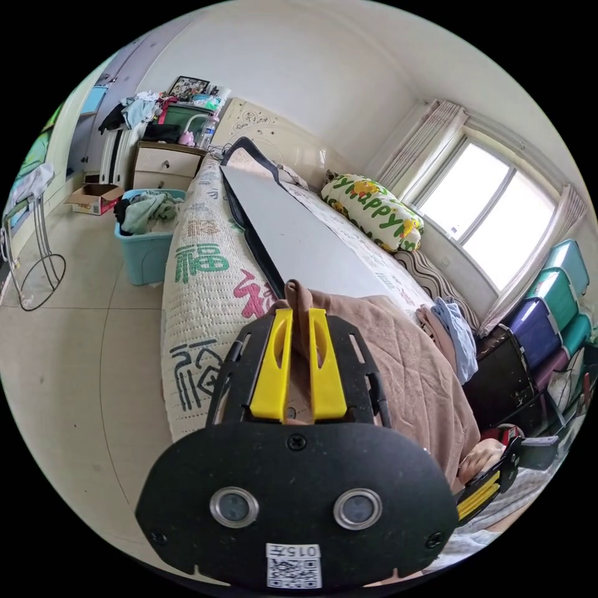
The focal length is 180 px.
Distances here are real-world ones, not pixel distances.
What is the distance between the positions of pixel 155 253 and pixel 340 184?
1.56 meters

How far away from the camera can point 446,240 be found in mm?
1315

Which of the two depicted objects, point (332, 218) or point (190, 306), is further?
point (332, 218)

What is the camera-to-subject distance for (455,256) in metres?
1.27

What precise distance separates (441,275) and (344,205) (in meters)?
1.09

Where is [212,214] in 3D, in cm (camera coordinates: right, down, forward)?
(-23.3, -23.8, 39.2)

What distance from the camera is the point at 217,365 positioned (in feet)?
0.56

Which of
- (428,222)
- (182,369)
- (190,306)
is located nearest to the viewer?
(182,369)

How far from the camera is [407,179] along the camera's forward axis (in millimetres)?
1414

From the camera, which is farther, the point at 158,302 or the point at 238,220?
the point at 158,302

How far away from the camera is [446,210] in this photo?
53.87 inches

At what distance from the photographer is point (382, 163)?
1.59 meters

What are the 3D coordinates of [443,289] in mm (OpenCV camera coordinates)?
(1196, -126, 1182)

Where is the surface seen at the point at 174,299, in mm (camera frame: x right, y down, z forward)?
(-182, -7, 213)

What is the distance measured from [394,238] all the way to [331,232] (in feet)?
2.91

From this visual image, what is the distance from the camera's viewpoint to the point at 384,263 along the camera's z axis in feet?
3.01

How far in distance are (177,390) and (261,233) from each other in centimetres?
35.9

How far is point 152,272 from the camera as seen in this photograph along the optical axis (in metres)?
0.58

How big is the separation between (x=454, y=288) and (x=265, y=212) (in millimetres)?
1636

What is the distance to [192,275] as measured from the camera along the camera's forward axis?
0.790ft

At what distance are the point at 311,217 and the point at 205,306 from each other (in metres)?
0.69

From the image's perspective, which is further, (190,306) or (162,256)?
(162,256)

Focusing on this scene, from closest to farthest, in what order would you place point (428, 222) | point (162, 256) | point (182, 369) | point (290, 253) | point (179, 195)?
point (182, 369) → point (290, 253) → point (162, 256) → point (179, 195) → point (428, 222)
